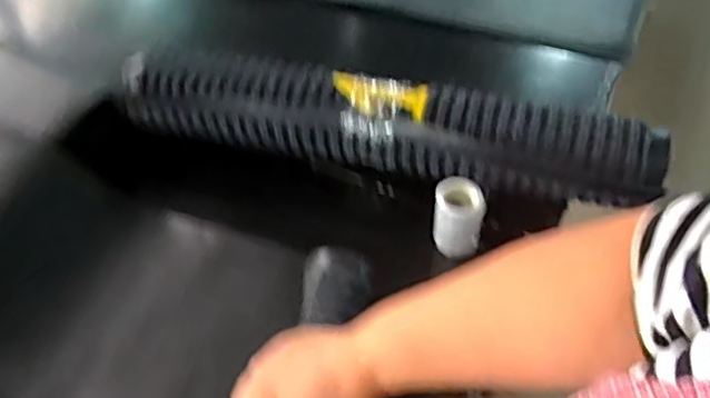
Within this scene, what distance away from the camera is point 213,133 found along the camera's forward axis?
2.472ft

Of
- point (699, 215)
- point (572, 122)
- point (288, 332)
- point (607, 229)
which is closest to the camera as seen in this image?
point (699, 215)

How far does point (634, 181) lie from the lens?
1.999 feet

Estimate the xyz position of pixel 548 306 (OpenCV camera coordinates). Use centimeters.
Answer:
(12.2, 6.8, 42.0)

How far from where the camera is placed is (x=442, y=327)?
444 mm

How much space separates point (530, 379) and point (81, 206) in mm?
493

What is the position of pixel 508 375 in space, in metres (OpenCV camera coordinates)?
(0.099, 0.114, 0.432)

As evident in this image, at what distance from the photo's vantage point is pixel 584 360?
0.411m

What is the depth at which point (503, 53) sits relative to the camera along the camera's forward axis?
0.924 meters

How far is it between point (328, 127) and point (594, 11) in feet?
2.032

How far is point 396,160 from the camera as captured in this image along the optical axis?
71.1 cm

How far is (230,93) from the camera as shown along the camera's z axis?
2.416 feet

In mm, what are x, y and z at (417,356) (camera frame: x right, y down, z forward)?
(42, 106, 449)

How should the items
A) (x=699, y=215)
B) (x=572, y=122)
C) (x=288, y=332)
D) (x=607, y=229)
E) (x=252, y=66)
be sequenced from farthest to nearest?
(x=252, y=66) > (x=572, y=122) > (x=288, y=332) > (x=607, y=229) > (x=699, y=215)

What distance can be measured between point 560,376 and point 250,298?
0.333 metres

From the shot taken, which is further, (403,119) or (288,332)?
(403,119)

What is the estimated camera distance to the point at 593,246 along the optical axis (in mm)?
423

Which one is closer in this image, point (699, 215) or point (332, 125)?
point (699, 215)

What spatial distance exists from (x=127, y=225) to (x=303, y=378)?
0.320 meters

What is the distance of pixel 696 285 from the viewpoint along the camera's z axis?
0.340 metres

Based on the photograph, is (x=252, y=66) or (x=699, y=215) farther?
(x=252, y=66)

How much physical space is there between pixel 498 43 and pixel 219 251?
1.588 feet

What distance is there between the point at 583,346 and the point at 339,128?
38.3cm
